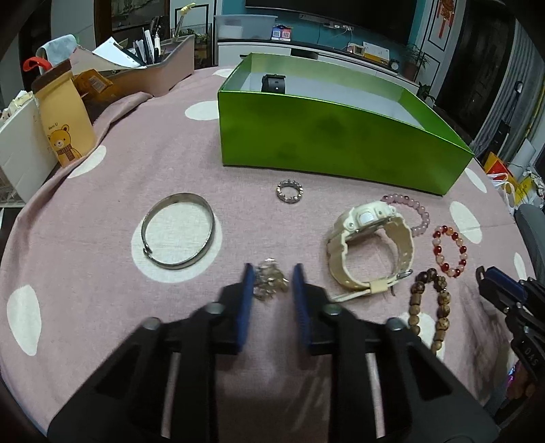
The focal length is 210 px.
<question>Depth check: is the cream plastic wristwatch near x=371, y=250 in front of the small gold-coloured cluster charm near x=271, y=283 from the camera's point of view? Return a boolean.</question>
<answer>false</answer>
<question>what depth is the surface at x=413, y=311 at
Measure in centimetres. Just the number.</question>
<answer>11.6</answer>
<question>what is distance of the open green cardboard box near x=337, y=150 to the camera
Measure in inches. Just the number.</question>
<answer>6.7</answer>
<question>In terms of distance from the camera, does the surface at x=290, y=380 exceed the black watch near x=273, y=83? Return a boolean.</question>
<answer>false</answer>
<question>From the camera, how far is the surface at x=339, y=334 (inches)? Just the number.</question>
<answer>2.5</answer>
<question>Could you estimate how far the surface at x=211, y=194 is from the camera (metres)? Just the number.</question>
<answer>0.167</answer>
